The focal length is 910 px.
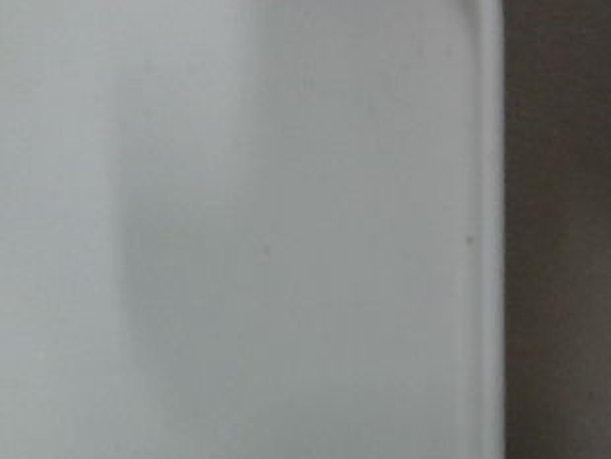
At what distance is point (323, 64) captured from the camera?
195 mm

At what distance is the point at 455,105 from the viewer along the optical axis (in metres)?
0.189

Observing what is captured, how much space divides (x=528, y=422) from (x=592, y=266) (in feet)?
0.134

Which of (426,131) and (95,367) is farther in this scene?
(95,367)

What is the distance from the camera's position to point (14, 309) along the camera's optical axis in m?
0.218

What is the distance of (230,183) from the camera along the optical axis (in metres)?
0.203

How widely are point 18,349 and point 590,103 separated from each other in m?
0.141

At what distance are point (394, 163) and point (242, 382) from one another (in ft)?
0.195

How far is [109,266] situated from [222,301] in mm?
27

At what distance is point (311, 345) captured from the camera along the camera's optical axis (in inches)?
7.92

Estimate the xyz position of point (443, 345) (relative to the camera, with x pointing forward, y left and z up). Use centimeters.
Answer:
(19.2, -2.9, -2.4)

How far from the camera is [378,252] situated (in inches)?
7.67

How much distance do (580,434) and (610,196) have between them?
5.7 cm

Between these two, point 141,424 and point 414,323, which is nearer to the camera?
point 414,323

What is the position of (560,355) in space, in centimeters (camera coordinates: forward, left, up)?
(21.2, -6.0, -3.0)

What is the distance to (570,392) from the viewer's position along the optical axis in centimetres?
21.3

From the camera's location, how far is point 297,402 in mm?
203

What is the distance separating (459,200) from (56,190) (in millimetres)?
90

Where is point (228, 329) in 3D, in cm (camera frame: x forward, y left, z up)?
(20.6, 1.7, -2.2)

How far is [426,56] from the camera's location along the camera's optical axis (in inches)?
7.46
